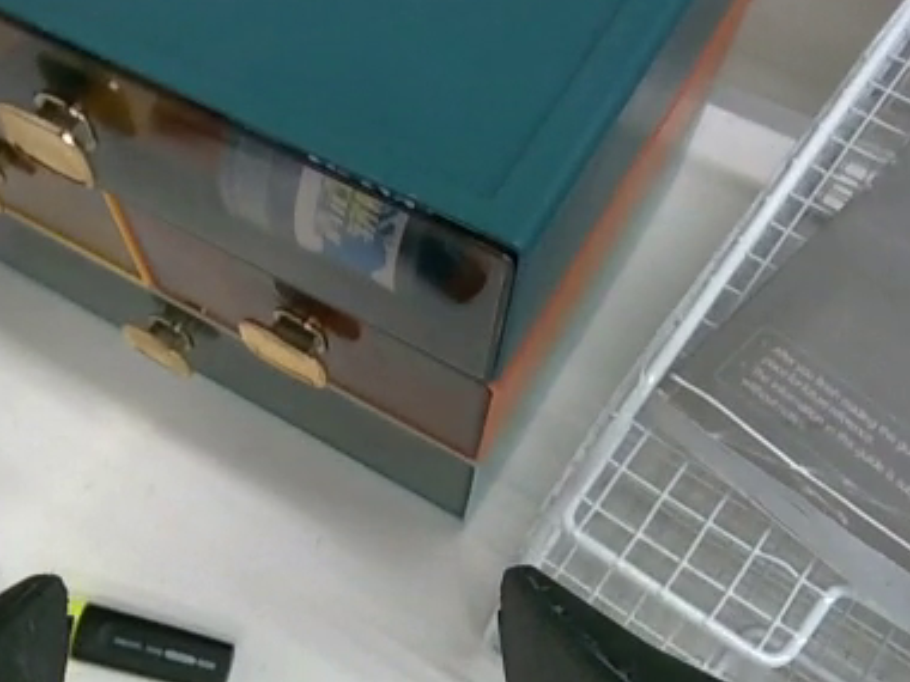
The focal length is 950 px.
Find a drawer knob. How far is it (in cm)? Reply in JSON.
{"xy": [53, 132], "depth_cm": 29.6}
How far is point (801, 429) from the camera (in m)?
0.23
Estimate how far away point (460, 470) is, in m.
0.39
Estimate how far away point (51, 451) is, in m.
0.48
